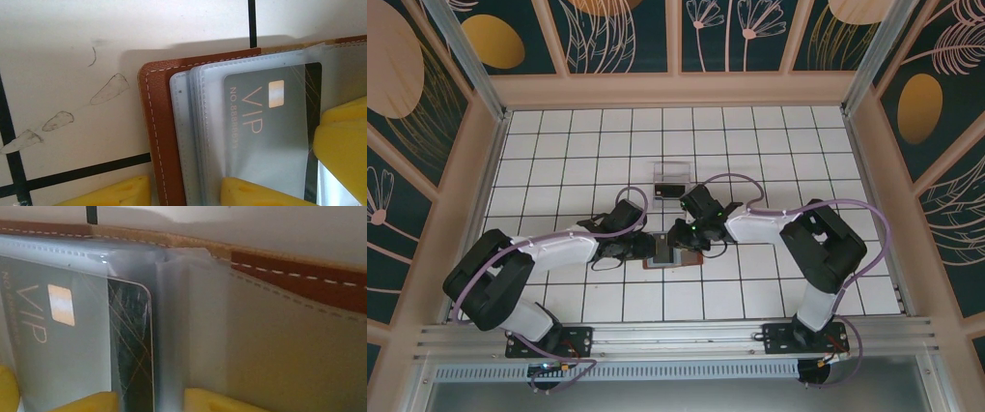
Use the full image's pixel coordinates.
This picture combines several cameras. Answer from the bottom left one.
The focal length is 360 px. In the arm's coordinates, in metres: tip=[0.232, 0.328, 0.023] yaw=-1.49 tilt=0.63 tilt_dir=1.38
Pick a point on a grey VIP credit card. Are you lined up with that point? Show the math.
Grey VIP credit card: at (47, 336)
Going straight down, the gripper lands at: (152, 407)
Offset right in the image ≈ -0.038 m
Offset up in the image ≈ 0.011 m
Image right, in the arm's axes = (cos(yaw), sin(yaw)) = (cos(-1.49), sin(-1.49)) = (0.081, -0.997)
Image up, in the arm's axes = (-sin(yaw), cos(yaw)) = (0.997, 0.081)
Move = offset right × image right + offset up × image up = -0.038 × (0.081, -0.997) + 0.011 × (0.997, 0.081) = (0.008, 0.039) m
New position = tip + move = (0.232, 0.328) + (0.008, 0.039) = (0.240, 0.367) m
Distance to move = √(0.008² + 0.039²) = 0.040 m
Lined up (within 0.02 m)? 0.040 ≥ 0.02, so no
